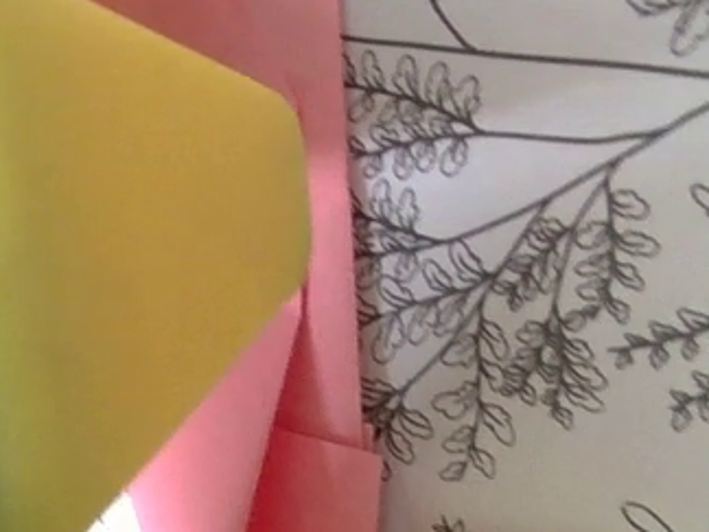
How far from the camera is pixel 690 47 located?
8.4 cm

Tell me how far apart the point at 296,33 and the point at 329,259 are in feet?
0.089

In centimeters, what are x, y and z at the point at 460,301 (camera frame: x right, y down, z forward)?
(1.1, 0.4, 9.5)

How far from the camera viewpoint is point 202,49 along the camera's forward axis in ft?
0.361

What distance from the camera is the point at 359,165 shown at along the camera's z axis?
0.330ft

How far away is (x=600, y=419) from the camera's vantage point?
8.9 cm

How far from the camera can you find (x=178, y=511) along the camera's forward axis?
0.111 meters

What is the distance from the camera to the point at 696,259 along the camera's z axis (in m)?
0.084

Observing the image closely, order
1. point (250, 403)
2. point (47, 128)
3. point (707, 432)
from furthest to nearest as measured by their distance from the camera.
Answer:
point (250, 403)
point (707, 432)
point (47, 128)

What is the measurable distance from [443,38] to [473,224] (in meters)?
0.020

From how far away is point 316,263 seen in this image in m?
0.103

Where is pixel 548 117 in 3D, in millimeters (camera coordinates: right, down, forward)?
(19, -15, 90)

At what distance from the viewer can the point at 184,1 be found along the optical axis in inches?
4.36

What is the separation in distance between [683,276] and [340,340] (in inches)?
1.49

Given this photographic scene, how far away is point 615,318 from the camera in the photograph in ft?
0.287

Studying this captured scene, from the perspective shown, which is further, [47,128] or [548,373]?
[548,373]

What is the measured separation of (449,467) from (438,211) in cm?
2.9

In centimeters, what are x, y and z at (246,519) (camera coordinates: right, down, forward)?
(-1.4, 3.3, 10.7)

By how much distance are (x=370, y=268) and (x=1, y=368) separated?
0.061m

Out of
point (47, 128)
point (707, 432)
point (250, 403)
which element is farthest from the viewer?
point (250, 403)

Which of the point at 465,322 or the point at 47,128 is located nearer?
the point at 47,128

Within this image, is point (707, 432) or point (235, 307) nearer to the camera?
point (235, 307)
